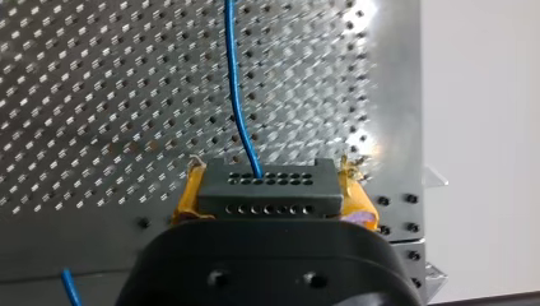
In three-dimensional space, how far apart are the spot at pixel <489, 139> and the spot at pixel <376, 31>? 173 millimetres
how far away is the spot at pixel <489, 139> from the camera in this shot 415 millimetres
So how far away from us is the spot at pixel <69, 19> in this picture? 359 millimetres
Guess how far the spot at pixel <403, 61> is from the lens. 383 millimetres
